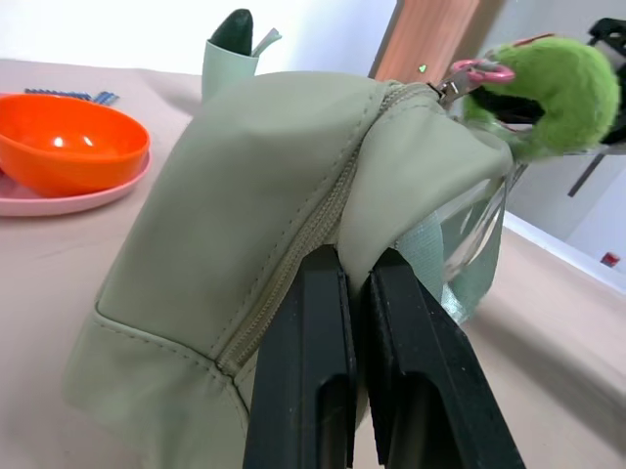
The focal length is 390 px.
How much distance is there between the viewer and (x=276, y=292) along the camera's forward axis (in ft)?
0.35

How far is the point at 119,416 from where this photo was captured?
0.409ft

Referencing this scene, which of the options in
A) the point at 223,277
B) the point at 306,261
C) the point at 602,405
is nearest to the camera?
the point at 306,261

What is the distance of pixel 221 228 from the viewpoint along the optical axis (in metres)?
0.11

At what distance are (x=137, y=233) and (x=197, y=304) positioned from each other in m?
0.03

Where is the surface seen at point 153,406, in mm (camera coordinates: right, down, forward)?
(-50, 53, 119)

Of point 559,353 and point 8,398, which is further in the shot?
point 559,353

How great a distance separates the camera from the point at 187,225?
0.355ft

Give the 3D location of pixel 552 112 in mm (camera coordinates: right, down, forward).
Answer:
(94, -48, 150)

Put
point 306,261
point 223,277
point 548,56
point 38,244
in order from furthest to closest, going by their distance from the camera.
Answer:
point 38,244, point 548,56, point 223,277, point 306,261

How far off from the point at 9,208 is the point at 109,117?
12.9 cm

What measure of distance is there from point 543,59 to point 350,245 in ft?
0.40

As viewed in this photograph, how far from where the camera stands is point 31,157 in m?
0.26

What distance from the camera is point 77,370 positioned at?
0.426 feet

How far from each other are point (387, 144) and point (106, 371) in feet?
0.37

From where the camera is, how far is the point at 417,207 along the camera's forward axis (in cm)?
8.5

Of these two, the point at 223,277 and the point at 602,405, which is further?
the point at 602,405

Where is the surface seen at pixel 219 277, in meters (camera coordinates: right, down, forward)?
(-0.026, 0.012, 0.109)

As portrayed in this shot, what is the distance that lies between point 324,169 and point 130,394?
0.09m

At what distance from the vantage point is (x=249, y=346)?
10.8 centimetres

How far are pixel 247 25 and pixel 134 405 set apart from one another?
50.6 centimetres

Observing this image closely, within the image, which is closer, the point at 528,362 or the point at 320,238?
the point at 320,238

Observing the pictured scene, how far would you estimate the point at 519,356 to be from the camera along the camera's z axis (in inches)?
13.40
